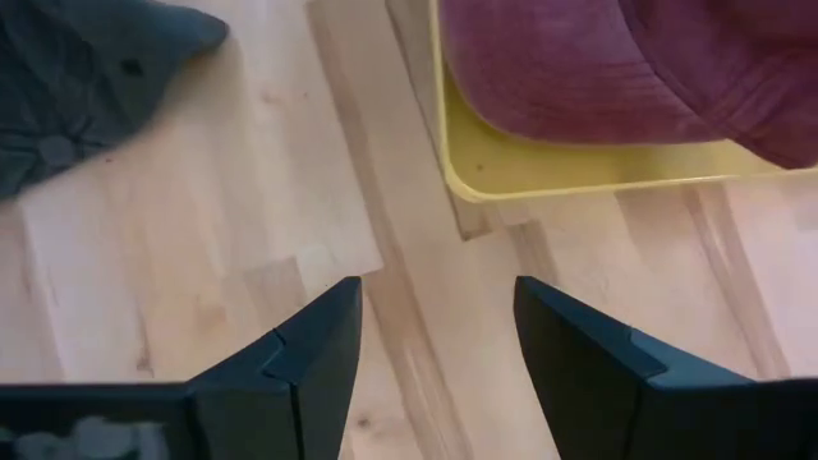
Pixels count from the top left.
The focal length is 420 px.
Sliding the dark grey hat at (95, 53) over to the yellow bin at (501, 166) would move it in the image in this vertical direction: down.
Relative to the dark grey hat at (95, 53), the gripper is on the right.
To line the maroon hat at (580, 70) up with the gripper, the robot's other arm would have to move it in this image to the left.
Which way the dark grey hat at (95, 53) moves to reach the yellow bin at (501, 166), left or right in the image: right.
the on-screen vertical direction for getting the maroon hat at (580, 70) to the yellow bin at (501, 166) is down
